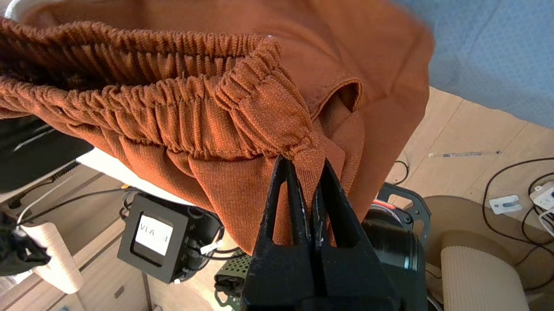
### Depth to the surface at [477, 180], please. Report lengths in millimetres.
979 millimetres

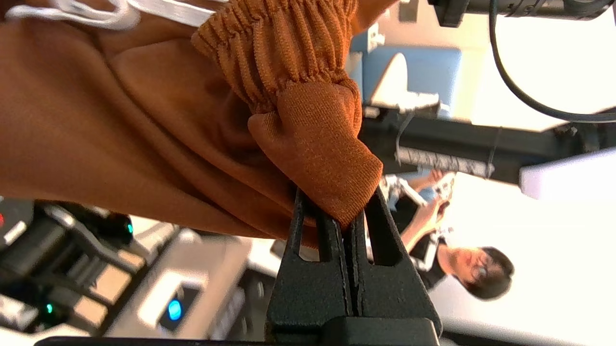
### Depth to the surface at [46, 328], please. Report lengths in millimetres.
689 millimetres

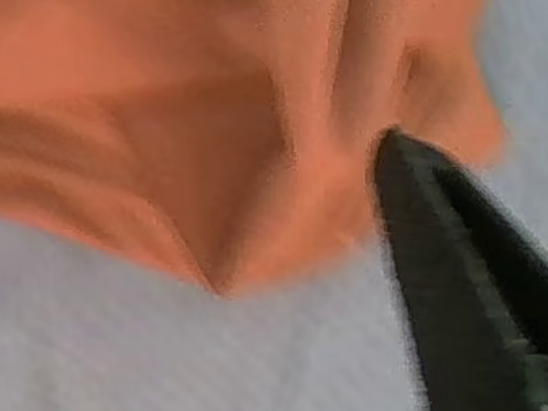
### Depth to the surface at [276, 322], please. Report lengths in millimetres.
278 millimetres

